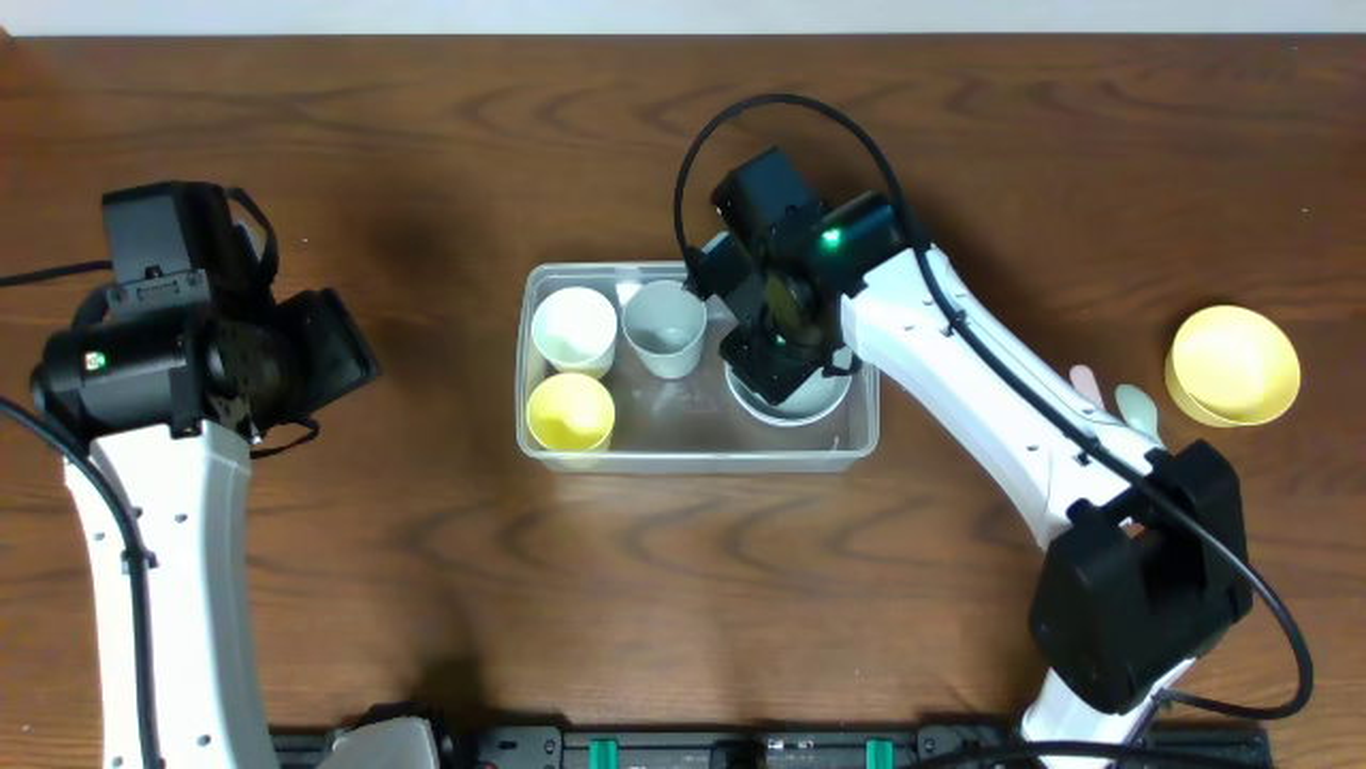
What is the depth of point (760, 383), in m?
0.727
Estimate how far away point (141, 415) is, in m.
0.423
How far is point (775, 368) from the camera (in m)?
0.732
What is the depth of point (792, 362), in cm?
71.9
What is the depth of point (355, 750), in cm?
64.5
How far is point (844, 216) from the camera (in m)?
0.578
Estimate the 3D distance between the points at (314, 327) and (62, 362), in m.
0.190
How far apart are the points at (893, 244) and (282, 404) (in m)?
0.371
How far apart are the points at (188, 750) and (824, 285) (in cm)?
38.2
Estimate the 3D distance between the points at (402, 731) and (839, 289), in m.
0.428
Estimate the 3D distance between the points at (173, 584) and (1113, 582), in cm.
40.5
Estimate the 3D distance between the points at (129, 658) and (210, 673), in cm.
3.2
